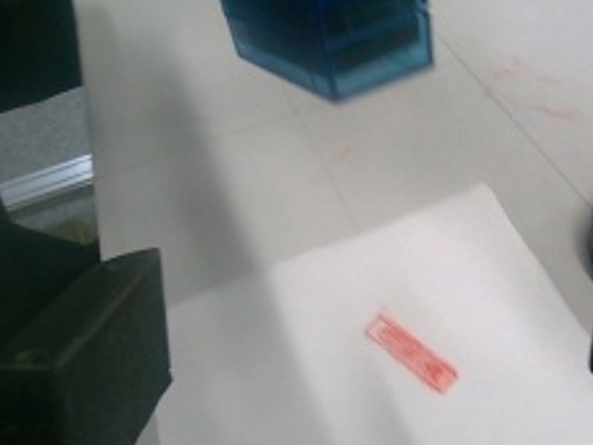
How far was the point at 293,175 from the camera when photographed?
0.873 ft

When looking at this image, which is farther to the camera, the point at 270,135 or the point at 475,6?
the point at 475,6

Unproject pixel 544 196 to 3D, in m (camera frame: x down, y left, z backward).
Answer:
(-0.011, -0.104, -0.234)

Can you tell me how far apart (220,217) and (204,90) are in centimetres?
9.5

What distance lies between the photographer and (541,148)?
25.2cm

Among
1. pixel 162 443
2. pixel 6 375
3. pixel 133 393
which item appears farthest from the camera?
pixel 162 443

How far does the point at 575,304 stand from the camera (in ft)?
0.655

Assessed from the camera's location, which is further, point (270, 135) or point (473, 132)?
point (270, 135)

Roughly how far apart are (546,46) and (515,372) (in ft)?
0.629

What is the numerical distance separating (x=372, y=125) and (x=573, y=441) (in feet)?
0.547

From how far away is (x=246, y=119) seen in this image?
0.298m

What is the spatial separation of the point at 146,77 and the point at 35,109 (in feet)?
4.012

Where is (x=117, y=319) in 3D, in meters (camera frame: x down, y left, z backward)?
(0.014, 0.026, -0.083)

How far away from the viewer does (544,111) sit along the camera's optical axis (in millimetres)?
267

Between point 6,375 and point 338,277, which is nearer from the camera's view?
point 6,375

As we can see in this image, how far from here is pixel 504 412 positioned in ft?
0.586

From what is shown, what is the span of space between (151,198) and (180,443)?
12.1 centimetres

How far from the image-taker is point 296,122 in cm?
29.0

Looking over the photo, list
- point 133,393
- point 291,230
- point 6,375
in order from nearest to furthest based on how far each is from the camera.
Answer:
point 6,375 → point 133,393 → point 291,230

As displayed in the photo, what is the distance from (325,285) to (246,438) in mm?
64

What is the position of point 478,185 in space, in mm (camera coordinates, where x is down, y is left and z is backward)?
(-15, -77, -238)

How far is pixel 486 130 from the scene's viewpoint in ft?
0.870

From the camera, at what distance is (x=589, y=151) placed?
0.246 meters
